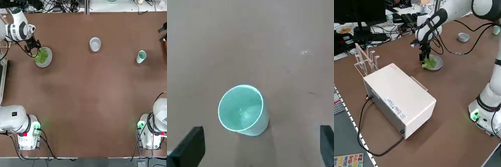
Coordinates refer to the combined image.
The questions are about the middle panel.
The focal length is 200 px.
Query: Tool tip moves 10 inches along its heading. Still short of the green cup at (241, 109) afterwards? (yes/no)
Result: no
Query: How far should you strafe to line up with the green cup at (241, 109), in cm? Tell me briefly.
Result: Taken left-right from the claw, the green cup at (241, 109) is located 5.5 centimetres left.
